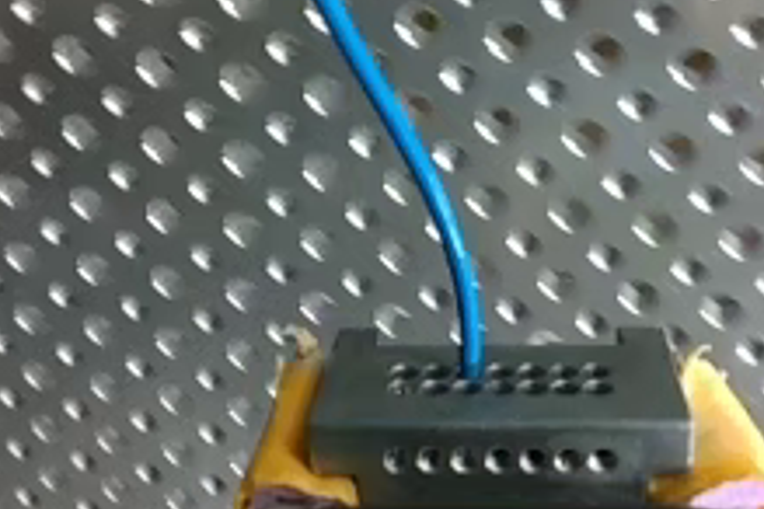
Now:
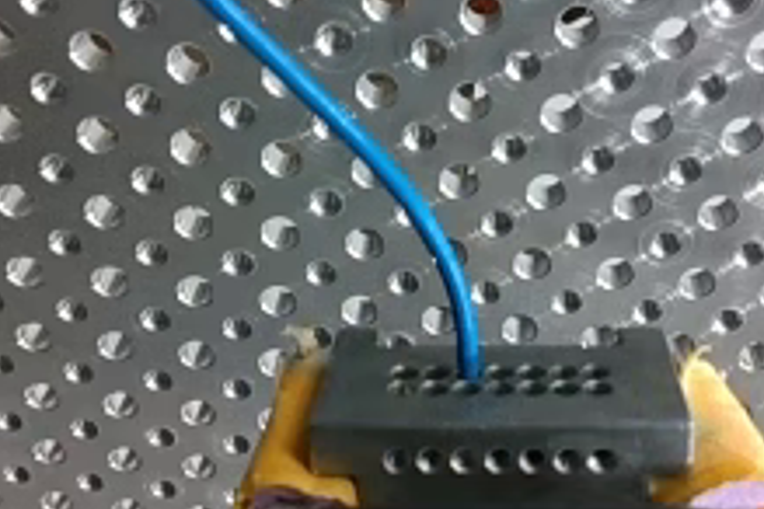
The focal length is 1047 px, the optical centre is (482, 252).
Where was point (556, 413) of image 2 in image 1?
moved
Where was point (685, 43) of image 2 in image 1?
out of view
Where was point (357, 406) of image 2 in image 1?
on the gripper
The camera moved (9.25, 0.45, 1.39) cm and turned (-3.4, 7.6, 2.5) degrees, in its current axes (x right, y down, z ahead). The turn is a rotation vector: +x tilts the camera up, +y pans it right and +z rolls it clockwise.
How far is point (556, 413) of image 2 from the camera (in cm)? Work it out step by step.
Match in image 1: it moved, so can't triangulate
Depth by eye: about 12.2 cm
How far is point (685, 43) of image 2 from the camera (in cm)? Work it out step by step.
Match in image 1: out of view, so can't triangulate
Depth by eye: about 21.9 cm
